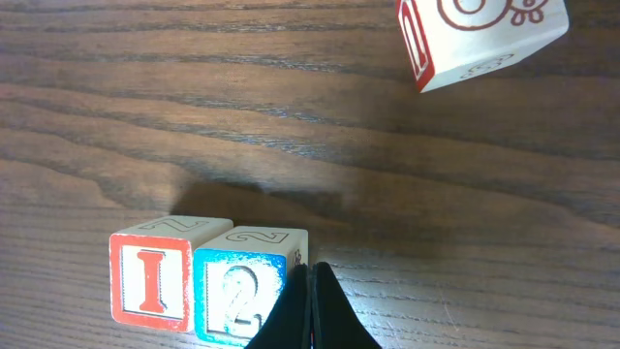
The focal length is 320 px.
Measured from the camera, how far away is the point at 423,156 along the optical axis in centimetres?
10.8

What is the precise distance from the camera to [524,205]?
0.10 metres

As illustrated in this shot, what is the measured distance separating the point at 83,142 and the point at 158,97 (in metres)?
0.04

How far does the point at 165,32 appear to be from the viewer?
0.13 metres

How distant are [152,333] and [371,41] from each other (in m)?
0.15

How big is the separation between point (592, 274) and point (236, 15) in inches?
5.92

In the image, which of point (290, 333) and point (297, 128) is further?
point (297, 128)

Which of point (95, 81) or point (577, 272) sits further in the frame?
point (95, 81)

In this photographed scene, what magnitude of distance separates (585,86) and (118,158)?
17.2 centimetres

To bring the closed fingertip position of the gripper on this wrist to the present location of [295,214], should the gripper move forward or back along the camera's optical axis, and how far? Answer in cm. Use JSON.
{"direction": "forward", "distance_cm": 2.4}

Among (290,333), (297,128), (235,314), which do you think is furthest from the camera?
(297,128)

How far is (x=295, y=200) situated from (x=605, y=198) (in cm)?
9.9

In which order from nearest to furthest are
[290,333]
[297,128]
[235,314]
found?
[290,333], [235,314], [297,128]

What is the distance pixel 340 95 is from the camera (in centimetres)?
11.2

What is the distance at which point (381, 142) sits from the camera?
0.11 metres

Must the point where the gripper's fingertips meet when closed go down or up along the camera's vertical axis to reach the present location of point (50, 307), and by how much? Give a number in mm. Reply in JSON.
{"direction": "down", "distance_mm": 29}

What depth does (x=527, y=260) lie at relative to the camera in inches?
4.03

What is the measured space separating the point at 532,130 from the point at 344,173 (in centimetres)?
6.2

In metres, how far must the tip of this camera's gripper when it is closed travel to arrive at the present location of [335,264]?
0.02

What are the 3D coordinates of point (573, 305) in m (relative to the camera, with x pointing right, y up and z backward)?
(0.086, -0.043, -0.100)

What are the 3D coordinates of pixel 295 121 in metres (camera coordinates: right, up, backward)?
(-0.004, 0.019, -0.116)

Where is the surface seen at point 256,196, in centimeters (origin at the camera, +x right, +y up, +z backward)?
(-2.0, -0.9, -12.1)

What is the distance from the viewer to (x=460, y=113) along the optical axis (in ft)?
0.34

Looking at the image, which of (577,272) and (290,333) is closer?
(290,333)

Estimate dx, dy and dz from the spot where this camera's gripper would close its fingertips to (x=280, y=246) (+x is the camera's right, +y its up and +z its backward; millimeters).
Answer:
(-8, 12, -1)

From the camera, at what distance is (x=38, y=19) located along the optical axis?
0.14 metres

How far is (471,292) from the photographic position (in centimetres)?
10.7
